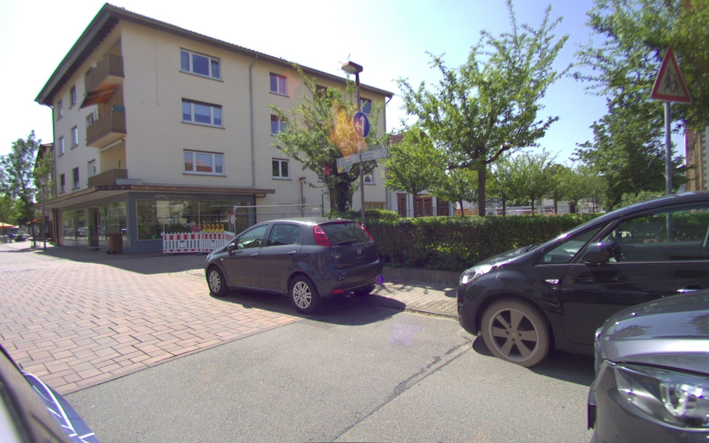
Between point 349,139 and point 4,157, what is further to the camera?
point 4,157

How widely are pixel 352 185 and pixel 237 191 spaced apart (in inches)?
487

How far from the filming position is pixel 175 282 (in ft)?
31.1

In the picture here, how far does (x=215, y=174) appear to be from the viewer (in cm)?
2219

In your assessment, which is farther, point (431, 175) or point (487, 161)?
point (431, 175)

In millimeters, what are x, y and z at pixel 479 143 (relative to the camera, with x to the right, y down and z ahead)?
(2477, -1422, 6968)

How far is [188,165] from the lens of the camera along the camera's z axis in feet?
70.9

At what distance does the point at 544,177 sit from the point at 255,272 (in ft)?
74.6

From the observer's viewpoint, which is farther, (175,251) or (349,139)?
(175,251)

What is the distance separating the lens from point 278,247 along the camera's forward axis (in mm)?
6012

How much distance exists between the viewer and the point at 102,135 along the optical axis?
19704 mm

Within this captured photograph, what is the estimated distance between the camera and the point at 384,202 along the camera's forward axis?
31.8 meters

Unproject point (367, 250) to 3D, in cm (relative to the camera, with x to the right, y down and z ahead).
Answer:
(30, 49, 607)

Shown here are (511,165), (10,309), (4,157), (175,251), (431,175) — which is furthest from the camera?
(4,157)

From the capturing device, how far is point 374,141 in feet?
32.1

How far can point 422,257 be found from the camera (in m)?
7.60

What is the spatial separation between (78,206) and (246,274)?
25640mm

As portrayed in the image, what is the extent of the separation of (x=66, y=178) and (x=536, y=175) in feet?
107

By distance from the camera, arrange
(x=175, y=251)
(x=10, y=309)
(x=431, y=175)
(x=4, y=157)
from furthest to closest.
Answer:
1. (x=4, y=157)
2. (x=175, y=251)
3. (x=431, y=175)
4. (x=10, y=309)

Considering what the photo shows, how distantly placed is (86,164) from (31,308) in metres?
21.2

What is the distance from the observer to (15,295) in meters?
8.03

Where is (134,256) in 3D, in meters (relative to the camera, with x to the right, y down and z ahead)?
(-10.52, 1.73, 18.09)

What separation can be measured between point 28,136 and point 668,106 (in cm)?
4012
